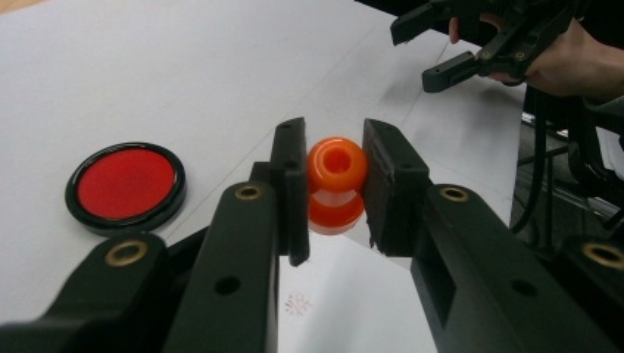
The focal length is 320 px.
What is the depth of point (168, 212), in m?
0.198
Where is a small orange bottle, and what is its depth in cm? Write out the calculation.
Position in the image: (336, 158)
Endpoints: (337, 137), (337, 233)
Apparent size = 233 - 137 = 96 px
Actual size ≈ 3.3 cm
Depth = focal length × actual size / apparent size = 320 × 3.3 / 96 = 11.0 cm
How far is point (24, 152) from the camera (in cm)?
21.7
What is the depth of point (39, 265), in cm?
17.4
